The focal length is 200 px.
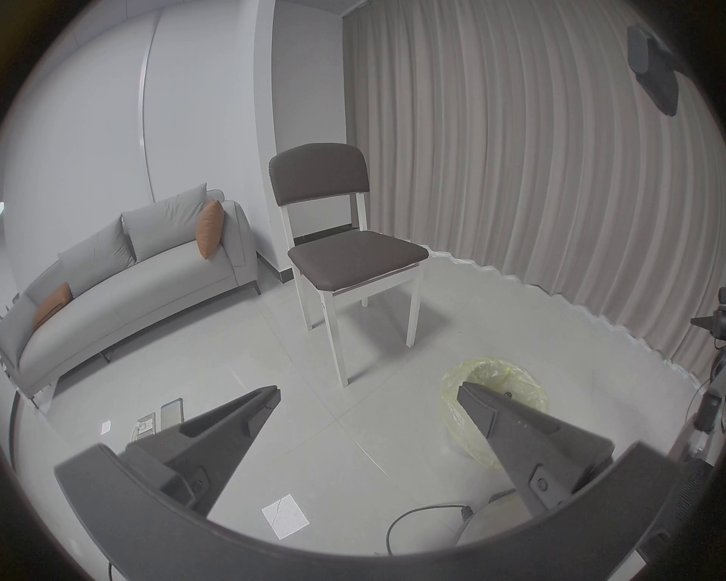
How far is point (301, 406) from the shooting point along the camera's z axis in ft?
2.012

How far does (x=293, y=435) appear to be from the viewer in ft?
1.714

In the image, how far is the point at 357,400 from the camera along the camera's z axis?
24.89 inches

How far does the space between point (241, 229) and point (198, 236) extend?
0.243 metres

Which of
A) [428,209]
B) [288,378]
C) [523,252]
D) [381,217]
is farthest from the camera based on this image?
[381,217]

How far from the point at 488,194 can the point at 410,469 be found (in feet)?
5.385

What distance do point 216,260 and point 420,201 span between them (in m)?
1.640

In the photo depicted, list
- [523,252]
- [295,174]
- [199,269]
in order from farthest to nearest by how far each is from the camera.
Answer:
[523,252] → [199,269] → [295,174]

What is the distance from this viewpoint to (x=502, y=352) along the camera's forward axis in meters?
0.746

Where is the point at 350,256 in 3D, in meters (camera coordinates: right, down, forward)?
(-0.035, -0.106, 0.580)

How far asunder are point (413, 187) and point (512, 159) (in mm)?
875

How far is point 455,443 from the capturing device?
47.4 cm

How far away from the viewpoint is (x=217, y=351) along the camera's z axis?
811 millimetres

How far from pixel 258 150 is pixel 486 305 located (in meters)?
1.639

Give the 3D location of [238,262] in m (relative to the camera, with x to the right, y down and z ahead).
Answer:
(-0.739, -0.172, 1.043)

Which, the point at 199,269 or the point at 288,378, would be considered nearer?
the point at 288,378

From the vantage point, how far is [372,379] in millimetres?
704

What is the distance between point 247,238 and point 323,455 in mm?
1134

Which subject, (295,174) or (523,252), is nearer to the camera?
(295,174)

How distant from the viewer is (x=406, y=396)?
635 mm

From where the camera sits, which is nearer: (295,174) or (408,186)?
(295,174)

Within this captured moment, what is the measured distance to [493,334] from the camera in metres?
0.846

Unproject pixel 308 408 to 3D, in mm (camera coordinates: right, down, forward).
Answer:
(-189, 408, 606)
